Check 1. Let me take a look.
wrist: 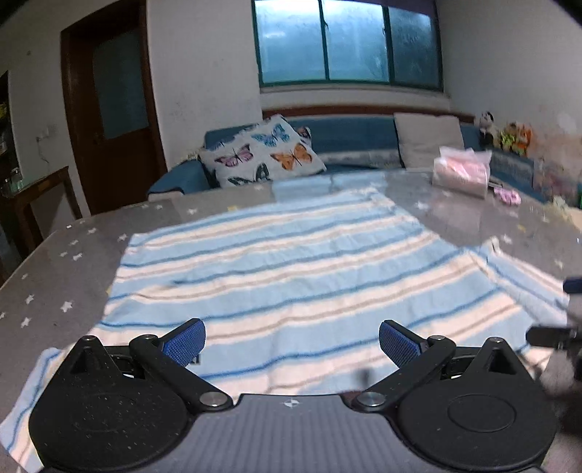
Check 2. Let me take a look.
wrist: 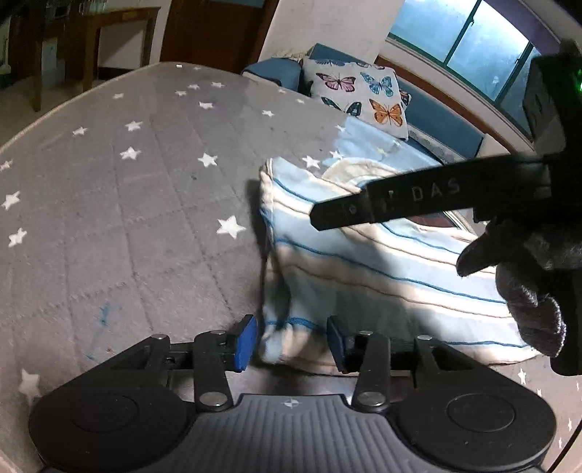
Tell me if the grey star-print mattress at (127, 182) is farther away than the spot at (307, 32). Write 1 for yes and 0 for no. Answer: 0
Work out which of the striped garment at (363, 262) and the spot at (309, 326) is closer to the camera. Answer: The spot at (309, 326).
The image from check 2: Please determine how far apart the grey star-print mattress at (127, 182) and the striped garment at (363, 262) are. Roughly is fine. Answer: 0.2 m.
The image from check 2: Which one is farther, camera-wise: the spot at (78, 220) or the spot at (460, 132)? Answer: The spot at (460, 132).
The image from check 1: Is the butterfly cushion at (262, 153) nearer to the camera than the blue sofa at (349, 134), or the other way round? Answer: The butterfly cushion.
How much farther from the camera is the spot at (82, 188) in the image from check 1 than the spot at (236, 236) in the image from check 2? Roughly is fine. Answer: 1.6 m.
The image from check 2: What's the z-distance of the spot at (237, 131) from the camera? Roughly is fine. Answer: 0.3 m.
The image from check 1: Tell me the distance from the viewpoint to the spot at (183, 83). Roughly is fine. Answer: 1.5 m.
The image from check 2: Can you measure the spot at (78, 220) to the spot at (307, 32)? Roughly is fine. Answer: 2.0 m.
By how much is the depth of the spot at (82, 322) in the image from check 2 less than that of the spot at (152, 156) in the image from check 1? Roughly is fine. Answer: 1.8 m.
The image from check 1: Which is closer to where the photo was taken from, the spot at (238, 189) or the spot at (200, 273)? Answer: The spot at (200, 273).
